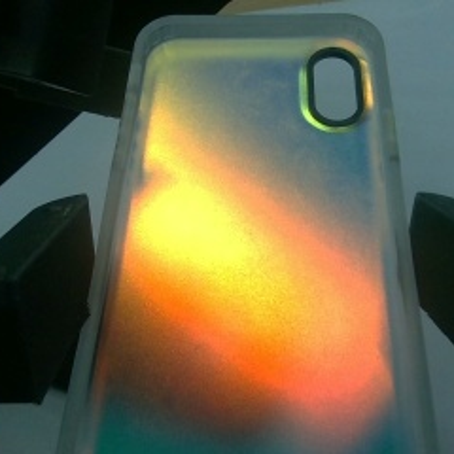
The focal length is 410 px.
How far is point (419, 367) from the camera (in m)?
0.083
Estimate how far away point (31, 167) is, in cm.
40.8
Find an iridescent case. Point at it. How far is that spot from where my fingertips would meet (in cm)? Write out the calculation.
Where the fingertips would meet: pixel (253, 250), depth: about 11.2 cm
Iridescent case: pixel (250, 352), depth: about 8.5 cm
Forward = object depth - fingertip depth = 8.5 - 11.2 = -2.7 cm
Right of the fingertips: about -0.3 cm
Down from the fingertips: about 2.0 cm
Distance = sqrt(forward^2 + right^2 + down^2) = sqrt((-2.7)^2 + (-0.3)^2 + 2.0^2) = 3.4 cm
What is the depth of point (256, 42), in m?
0.111
